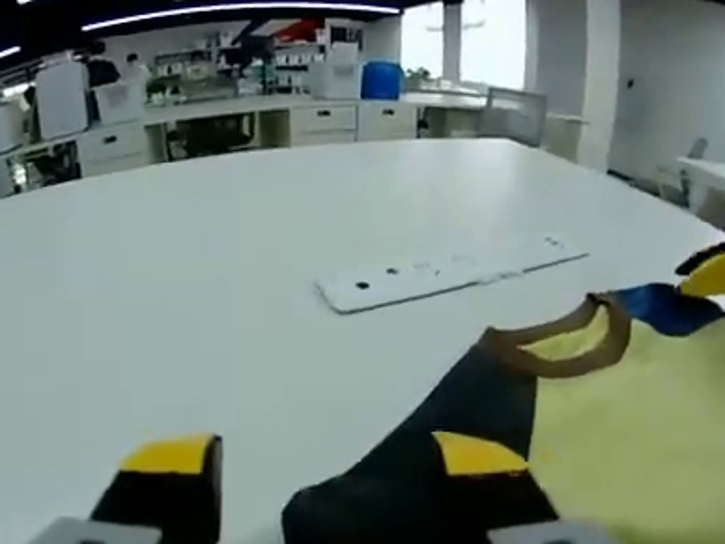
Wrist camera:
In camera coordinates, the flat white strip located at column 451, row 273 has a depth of 34 centimetres.
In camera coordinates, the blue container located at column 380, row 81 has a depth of 228 centimetres.
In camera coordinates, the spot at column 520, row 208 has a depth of 51 centimetres.
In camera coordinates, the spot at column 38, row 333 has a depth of 23 centimetres.
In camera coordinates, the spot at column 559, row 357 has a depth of 23 centimetres.
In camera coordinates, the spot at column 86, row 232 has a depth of 41 centimetres.
